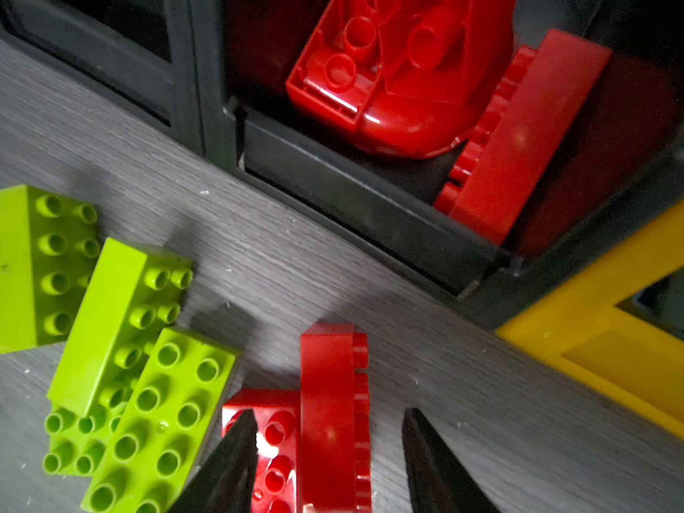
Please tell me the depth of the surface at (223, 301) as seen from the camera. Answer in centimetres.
Depth: 13.7 centimetres.
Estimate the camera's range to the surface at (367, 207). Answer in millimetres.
It's 94 millimetres away.
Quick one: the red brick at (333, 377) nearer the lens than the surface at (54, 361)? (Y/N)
Y.
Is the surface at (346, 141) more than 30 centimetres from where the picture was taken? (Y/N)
N.
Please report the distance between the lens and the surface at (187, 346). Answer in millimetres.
Looks like 114 millimetres.
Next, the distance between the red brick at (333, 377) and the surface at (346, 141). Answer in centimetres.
Somewhere around 9.2 centimetres.
